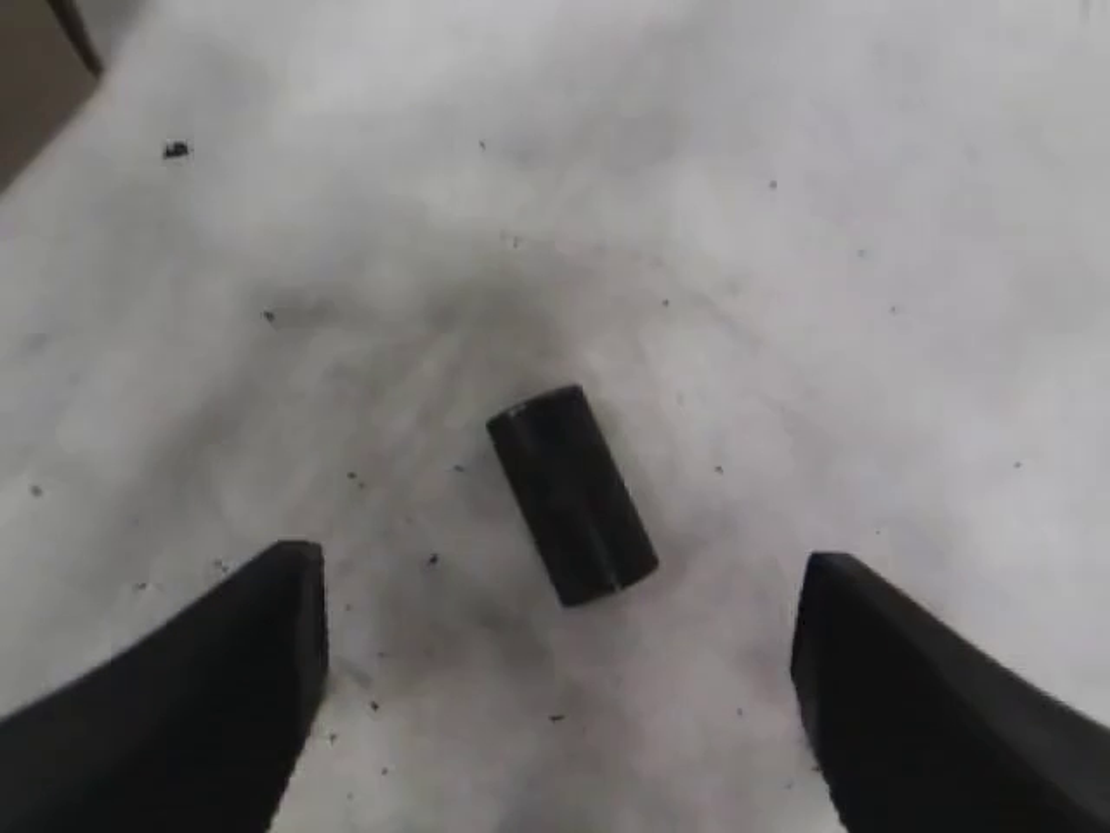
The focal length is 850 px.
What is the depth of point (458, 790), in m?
0.139
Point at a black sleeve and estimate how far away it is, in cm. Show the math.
Location: (573, 497)
Endpoints: (528, 399), (614, 592)
Apparent size = √((614 − 528)² + (592 − 399)²) = 211 px
Actual size ≈ 3.5 cm
Depth = focal length × actual size ÷ apparent size = 850 × 3.5 ÷ 211 = 14.1 cm
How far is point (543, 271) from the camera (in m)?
0.156
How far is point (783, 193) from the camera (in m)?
0.167
